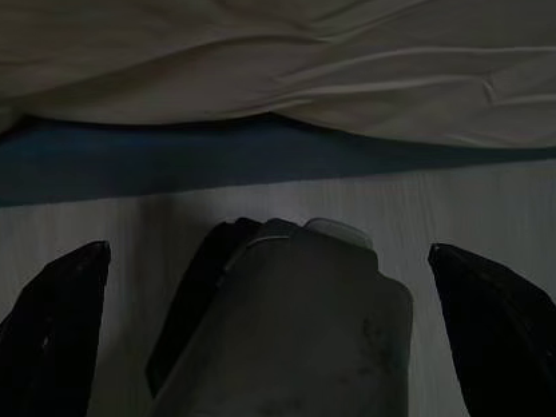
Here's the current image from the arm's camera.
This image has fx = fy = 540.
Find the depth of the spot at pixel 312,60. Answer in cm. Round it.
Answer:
19 cm.
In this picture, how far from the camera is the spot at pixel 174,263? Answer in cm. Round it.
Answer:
48 cm.
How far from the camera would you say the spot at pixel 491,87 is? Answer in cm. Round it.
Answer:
23 cm.
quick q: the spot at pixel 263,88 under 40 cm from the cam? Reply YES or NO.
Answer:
YES.
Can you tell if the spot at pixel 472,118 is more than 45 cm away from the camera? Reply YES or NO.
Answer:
NO.
